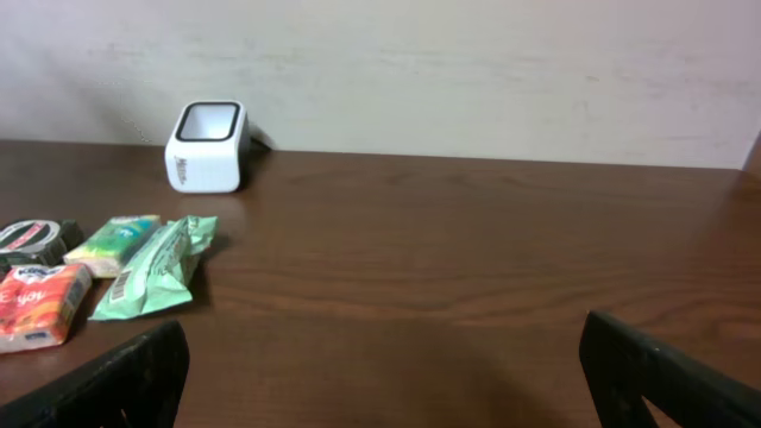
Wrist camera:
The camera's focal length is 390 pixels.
The teal packet @ (149, 287), length end to end? (Unit: cm) Reply in plain English.
That's around 10.5cm.
What's the distance to the teal packet @ (149, 287) from the camera position? (Unit: cm) Reply in plain English.
It's 29.8cm away.
